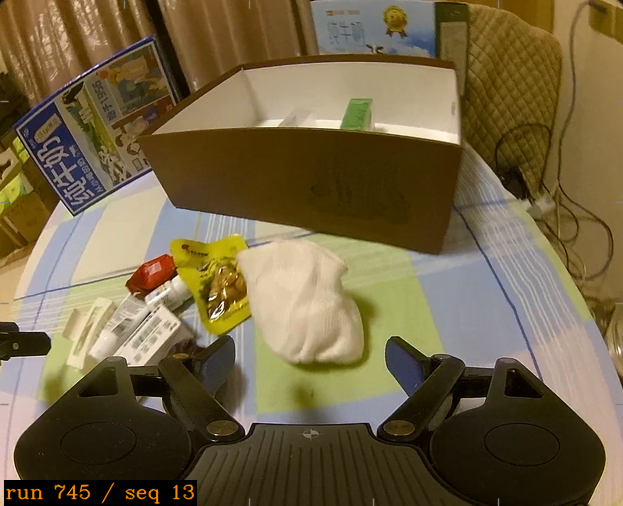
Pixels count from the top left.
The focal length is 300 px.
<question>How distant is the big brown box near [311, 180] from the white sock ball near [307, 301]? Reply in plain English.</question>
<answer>The real-world distance between the white sock ball near [307, 301] and the big brown box near [311, 180] is approximately 0.113 m.</answer>
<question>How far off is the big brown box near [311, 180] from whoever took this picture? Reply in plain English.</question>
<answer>The big brown box near [311, 180] has a depth from the camera of 0.256 m.</answer>
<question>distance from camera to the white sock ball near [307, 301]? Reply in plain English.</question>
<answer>The range from the camera to the white sock ball near [307, 301] is 0.193 m.</answer>
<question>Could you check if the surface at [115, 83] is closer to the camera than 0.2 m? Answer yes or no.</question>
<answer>No.</answer>
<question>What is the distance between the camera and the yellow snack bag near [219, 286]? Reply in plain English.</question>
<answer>The depth at the yellow snack bag near [219, 286] is 0.266 m.</answer>
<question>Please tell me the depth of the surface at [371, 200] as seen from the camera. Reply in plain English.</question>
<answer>The range from the camera to the surface at [371, 200] is 0.247 m.</answer>
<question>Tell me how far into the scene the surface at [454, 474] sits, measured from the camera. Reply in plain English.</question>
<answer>The image puts the surface at [454, 474] at a depth of 0.039 m.</answer>
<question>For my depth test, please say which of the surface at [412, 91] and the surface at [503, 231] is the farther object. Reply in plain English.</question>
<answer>Of the two, the surface at [412, 91] and the surface at [503, 231], the farther is the surface at [412, 91].</answer>
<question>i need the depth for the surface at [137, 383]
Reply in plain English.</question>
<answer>Seen from the camera, the surface at [137, 383] lies at a depth of 0.075 m.</answer>
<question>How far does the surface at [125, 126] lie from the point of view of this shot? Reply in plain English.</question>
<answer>Looking through the camera, the surface at [125, 126] is about 0.396 m away.</answer>
